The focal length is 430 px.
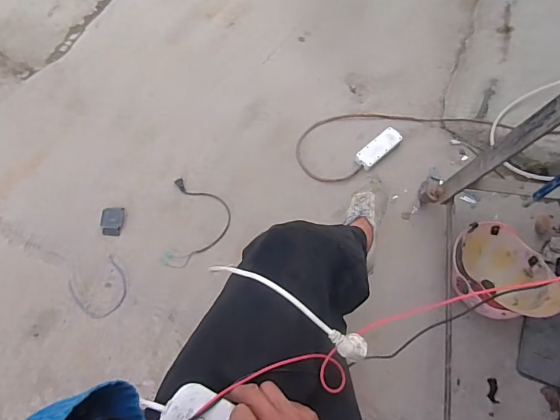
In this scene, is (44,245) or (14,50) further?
(14,50)

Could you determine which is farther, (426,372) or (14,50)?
(14,50)

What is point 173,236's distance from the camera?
1.26 metres

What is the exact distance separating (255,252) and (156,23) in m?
1.36

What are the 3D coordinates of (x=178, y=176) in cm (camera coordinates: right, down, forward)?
(-31.2, -10.4, 134.5)

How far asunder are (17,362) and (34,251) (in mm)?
301

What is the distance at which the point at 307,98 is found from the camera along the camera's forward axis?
1.50 meters

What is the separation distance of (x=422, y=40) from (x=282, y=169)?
0.78m

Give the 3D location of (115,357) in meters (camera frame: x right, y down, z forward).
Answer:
(-0.433, 0.386, 1.146)

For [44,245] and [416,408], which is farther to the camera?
[44,245]

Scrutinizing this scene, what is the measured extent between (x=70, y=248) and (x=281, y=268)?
2.977 feet

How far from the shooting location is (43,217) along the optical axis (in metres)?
1.29

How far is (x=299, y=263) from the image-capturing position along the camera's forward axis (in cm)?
57.4

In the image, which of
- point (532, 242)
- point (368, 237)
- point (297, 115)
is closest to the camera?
point (368, 237)

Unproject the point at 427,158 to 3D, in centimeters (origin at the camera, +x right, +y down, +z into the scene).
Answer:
(47.9, -16.8, 140.5)

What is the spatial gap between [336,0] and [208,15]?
50.5 centimetres

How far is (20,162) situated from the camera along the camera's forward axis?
1360 millimetres

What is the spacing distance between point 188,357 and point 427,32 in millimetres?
1537

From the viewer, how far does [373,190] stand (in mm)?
1096

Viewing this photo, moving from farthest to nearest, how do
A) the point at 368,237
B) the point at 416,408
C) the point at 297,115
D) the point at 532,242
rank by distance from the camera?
the point at 297,115 → the point at 532,242 → the point at 416,408 → the point at 368,237

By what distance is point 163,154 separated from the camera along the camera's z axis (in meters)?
1.37

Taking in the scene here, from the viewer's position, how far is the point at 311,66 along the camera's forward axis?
1.57 meters

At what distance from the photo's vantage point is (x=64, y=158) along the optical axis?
53.54 inches
